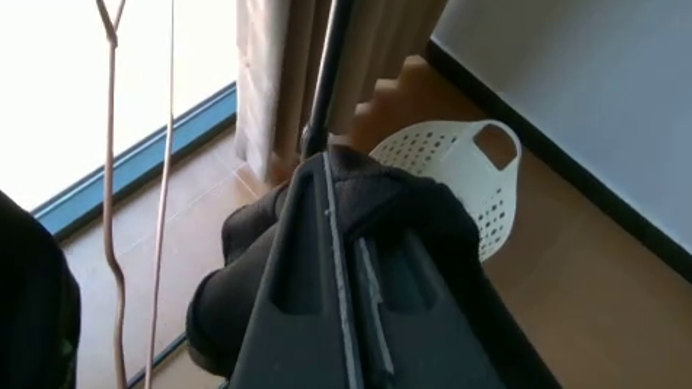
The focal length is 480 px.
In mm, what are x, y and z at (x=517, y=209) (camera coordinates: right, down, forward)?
(514, 44, 1494)

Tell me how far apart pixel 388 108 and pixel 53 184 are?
1047 millimetres

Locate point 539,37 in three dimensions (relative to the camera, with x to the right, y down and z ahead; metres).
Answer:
(0.533, -0.439, 1.370)

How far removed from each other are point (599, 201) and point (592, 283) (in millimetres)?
263

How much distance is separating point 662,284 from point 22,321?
159.9 cm

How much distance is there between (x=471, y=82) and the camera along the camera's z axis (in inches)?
63.80

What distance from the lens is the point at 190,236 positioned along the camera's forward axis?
50.65 inches

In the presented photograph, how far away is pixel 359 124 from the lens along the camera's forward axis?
1555mm

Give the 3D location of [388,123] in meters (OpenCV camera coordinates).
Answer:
(0.131, -0.234, 1.576)

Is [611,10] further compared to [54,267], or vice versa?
[611,10]

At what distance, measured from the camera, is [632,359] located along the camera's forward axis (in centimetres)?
133.7

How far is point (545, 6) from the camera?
1306mm

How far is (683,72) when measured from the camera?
117.1cm

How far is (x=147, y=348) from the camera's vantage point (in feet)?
3.721

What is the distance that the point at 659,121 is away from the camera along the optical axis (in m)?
1.279

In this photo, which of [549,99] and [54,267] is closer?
[54,267]

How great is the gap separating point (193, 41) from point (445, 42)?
0.821 meters

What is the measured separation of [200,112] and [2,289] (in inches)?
43.06

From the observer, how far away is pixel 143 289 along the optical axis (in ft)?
3.934

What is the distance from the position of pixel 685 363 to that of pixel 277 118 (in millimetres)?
1264
